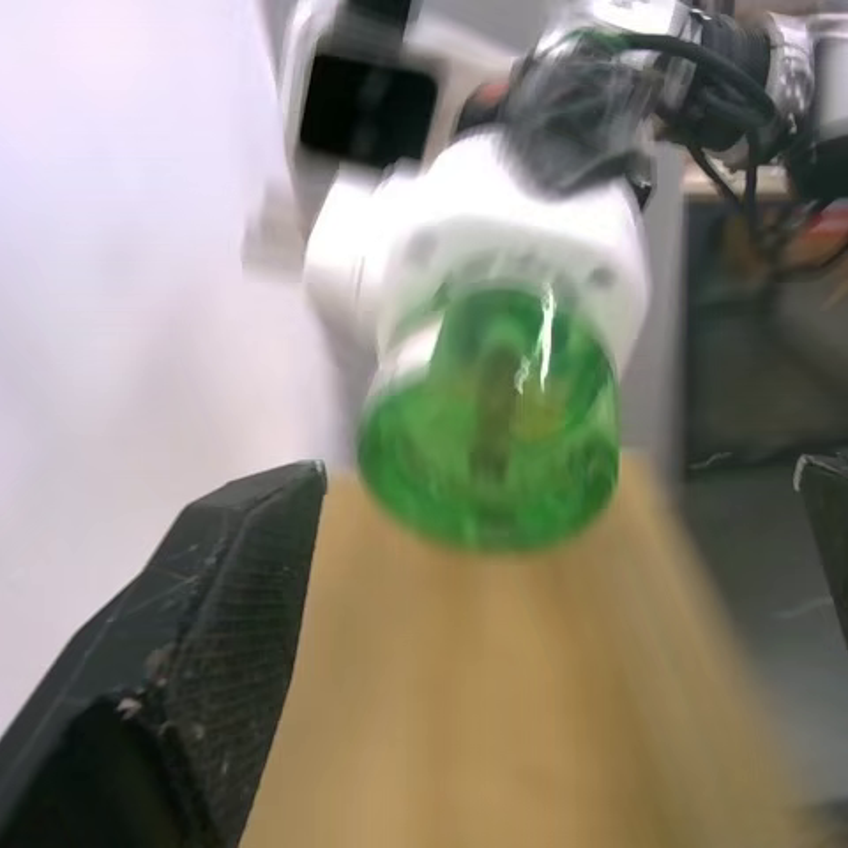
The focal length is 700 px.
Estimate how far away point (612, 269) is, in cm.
13.1
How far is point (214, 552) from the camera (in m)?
0.07
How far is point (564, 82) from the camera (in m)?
0.15
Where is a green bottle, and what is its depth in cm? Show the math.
Location: (467, 476)
Opposite edges: (489, 287), (489, 550)
Apparent size = 550 - 287 = 263 px
Real size ≈ 4.7 cm
Depth = focal length * real size / apparent size = 700 * 4.7 / 263 = 12.5 cm
